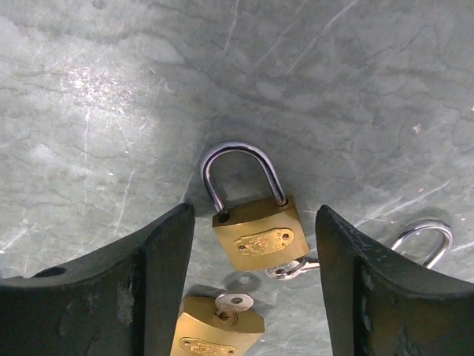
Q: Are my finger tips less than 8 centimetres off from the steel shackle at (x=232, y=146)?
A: Yes.
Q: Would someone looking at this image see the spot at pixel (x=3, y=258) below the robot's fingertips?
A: Yes.
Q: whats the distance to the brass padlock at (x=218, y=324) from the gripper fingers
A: 7.2 centimetres.
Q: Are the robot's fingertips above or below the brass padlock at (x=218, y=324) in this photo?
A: Above.
